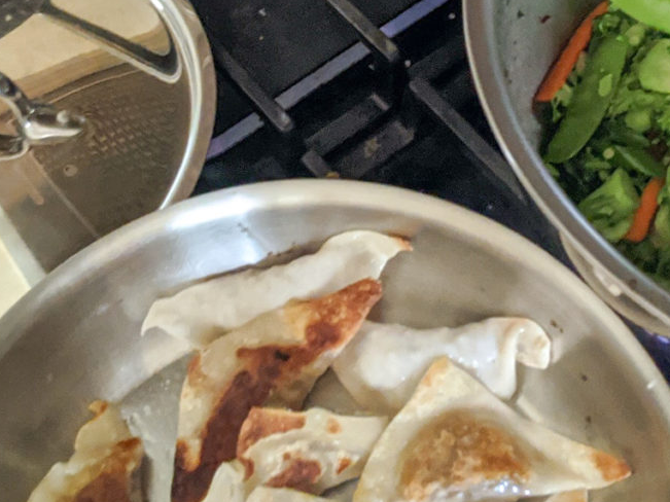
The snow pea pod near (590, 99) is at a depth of 47.4cm.
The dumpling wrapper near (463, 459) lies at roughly 43.5cm from the camera.
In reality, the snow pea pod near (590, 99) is 1.6cm wide.
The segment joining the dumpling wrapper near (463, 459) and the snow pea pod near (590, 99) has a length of 16.2cm.
